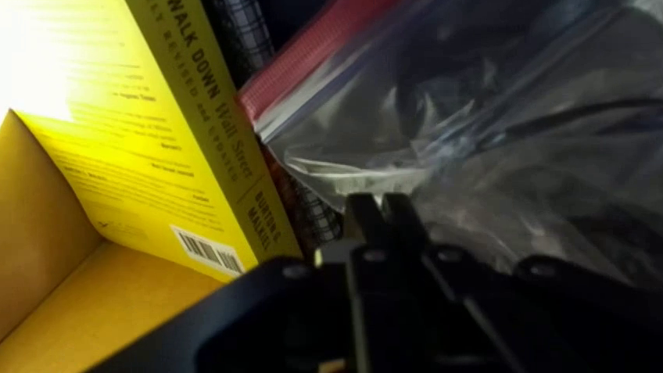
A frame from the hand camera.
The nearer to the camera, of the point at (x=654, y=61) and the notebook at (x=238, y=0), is the point at (x=654, y=61).
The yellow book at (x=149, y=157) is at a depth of 28 centimetres.
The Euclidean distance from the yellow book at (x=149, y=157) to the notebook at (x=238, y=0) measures 10 centimetres.
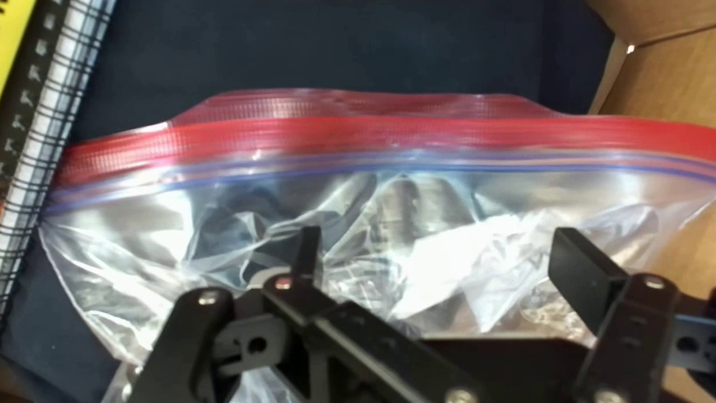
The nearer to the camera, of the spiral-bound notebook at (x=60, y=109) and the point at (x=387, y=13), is the spiral-bound notebook at (x=60, y=109).
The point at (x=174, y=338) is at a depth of 9 centimetres.
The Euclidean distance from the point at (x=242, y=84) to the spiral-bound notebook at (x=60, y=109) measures 6 centimetres.
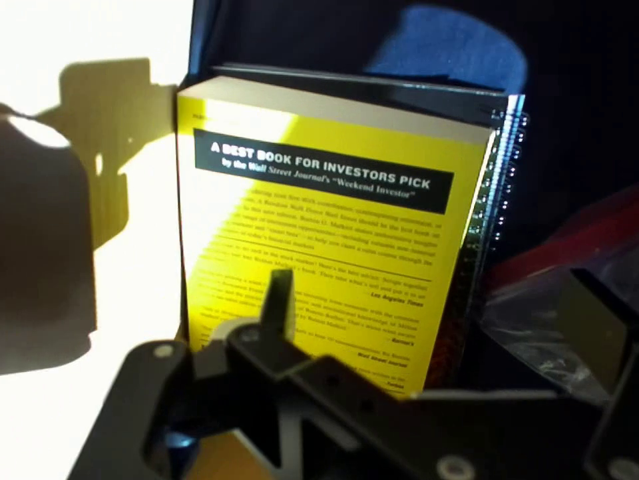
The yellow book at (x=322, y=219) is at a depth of 23 centimetres.
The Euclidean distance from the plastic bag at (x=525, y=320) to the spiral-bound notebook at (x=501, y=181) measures 8 centimetres.
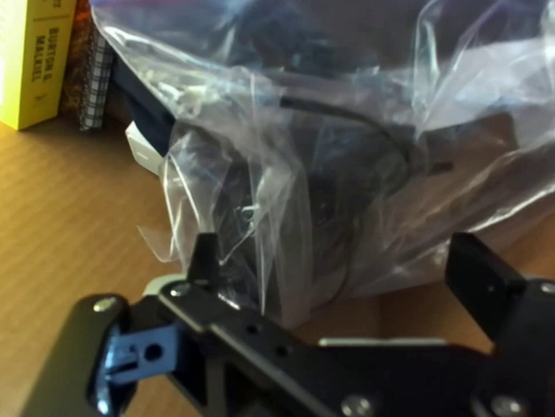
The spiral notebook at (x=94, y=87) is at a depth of 24 centimetres.
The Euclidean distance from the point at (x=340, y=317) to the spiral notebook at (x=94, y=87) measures 20 centimetres.
